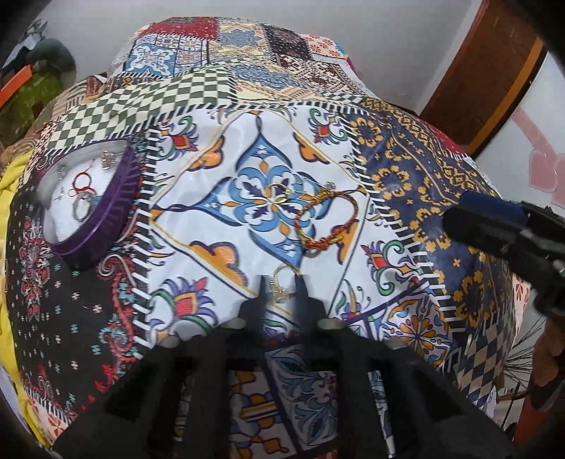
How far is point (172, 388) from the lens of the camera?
0.046m

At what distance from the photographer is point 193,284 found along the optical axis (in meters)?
0.115

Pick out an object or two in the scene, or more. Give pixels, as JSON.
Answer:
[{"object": "purple round tin", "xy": [88, 198]}, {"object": "red-and-gold braided bracelet", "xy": [327, 221]}, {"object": "small gold ring", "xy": [283, 284]}]

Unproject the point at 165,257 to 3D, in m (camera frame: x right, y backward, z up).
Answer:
(-0.073, -0.120, -0.019)

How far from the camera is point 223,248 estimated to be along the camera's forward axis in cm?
13.2

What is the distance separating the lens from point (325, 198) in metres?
0.179

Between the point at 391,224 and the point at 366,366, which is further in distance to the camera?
the point at 391,224

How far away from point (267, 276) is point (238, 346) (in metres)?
0.062

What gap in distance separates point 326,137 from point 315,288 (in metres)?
0.150

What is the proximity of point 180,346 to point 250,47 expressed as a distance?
25.38 inches

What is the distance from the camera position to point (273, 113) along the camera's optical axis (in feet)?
0.599

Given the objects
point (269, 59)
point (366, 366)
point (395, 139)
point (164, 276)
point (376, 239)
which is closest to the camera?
point (366, 366)

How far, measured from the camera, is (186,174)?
0.155 m

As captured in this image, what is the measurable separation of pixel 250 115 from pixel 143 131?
0.107 metres

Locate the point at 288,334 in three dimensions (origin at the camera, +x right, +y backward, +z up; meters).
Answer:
(0.003, -0.112, -0.061)

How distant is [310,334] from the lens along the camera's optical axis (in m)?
0.077

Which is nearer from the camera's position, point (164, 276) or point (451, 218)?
point (451, 218)

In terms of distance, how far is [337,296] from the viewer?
0.131 meters
